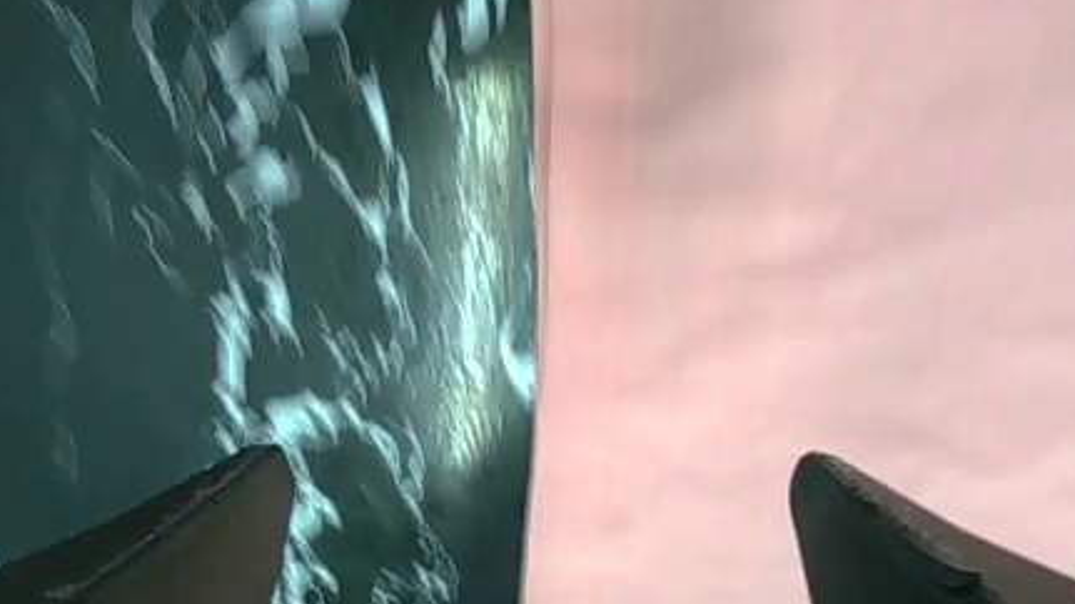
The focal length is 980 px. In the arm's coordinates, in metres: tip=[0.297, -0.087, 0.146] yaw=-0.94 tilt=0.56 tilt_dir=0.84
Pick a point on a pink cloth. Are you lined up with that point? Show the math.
Pink cloth: pixel (944, 51)
Where the gripper would land: (605, 273)
Error right in the image ≈ 0.085 m
Error up in the image ≈ 0.063 m
Image right, in the arm's axes = (cos(yaw), sin(yaw)) = (cos(-0.94), sin(-0.94)) = (0.590, -0.808)
Image up, in the arm's axes = (-sin(yaw), cos(yaw)) = (0.808, 0.590)
Move = error right × image right + error up × image up = 0.085 × (0.590, -0.808) + 0.063 × (0.808, 0.590) = (0.101, -0.032) m
Target = tip + move = (0.297, -0.087) + (0.101, -0.032) = (0.398, -0.119) m
Distance to move = √(0.101² + (-0.032)²) = 0.106 m
Lined up (within 0.02 m)? 0.106 ≥ 0.02, so no
